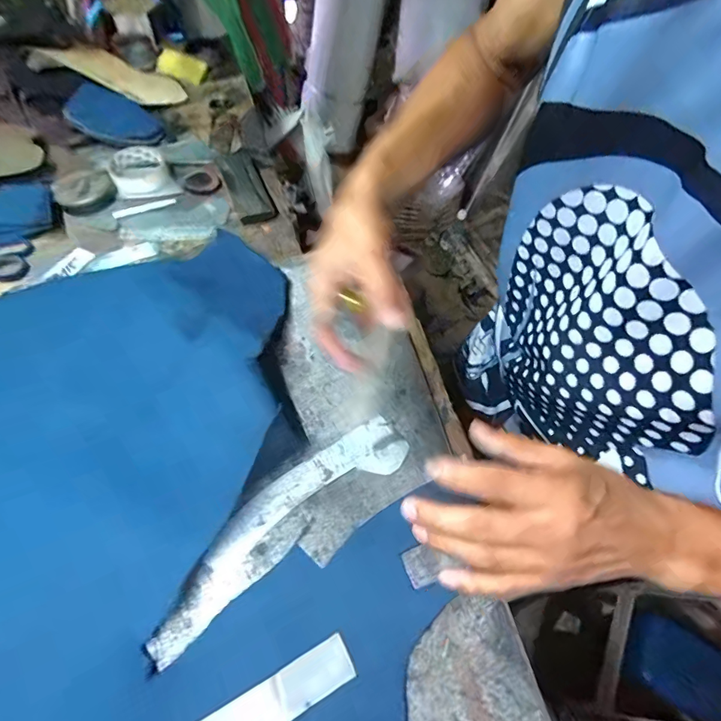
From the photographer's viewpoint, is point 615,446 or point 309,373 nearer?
point 615,446

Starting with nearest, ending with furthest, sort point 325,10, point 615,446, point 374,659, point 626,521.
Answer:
1. point 626,521
2. point 615,446
3. point 374,659
4. point 325,10

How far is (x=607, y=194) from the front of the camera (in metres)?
0.240

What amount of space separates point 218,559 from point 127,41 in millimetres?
995

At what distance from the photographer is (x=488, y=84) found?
14.86 inches

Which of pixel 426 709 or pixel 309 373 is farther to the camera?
pixel 309 373

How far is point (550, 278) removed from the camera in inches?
12.42

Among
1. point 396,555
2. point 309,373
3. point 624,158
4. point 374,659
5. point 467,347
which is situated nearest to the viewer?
point 624,158

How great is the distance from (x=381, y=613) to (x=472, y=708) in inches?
3.71

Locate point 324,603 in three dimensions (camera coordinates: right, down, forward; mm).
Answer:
(-31, 209, 358)

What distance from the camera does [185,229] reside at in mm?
601

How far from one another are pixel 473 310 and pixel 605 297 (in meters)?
1.461

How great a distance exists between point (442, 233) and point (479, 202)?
0.624ft

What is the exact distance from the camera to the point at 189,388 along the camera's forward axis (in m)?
0.475

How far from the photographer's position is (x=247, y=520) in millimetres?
390

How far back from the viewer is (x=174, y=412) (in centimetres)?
47.4

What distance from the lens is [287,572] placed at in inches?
14.52

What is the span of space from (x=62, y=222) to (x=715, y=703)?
1607 mm

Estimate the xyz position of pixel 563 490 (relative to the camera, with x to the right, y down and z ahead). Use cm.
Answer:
(11.7, 7.5, 24.0)

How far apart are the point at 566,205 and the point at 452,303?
144.7cm

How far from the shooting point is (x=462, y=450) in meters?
0.433

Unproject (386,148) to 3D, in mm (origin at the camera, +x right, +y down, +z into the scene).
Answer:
(22, -180, 354)

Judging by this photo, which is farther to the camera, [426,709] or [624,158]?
[426,709]
